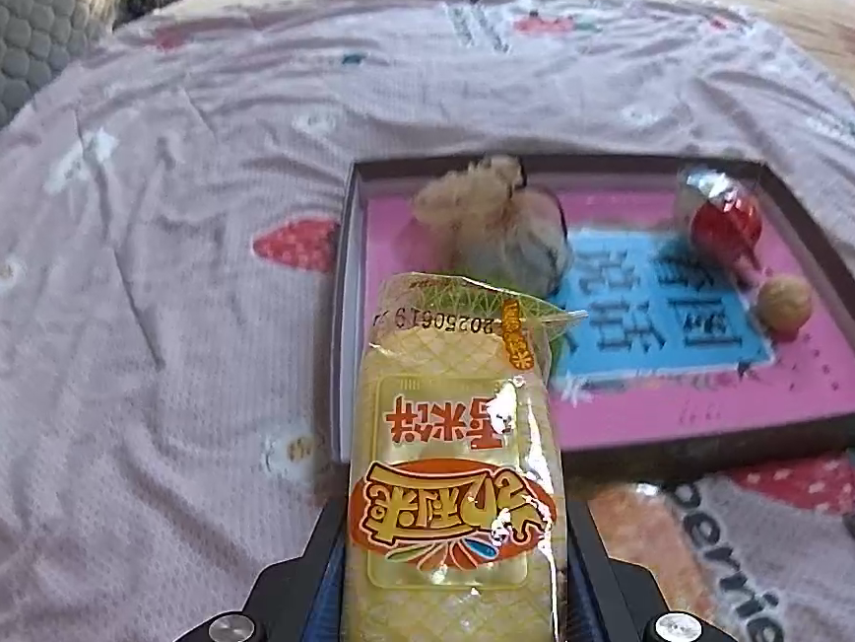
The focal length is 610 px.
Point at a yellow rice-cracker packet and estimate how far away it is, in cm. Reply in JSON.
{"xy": [451, 611], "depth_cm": 9.3}
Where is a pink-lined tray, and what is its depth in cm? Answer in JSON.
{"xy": [828, 389], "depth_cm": 29.7}
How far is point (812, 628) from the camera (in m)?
0.207
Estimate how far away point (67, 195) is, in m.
0.408
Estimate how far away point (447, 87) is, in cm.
50.5
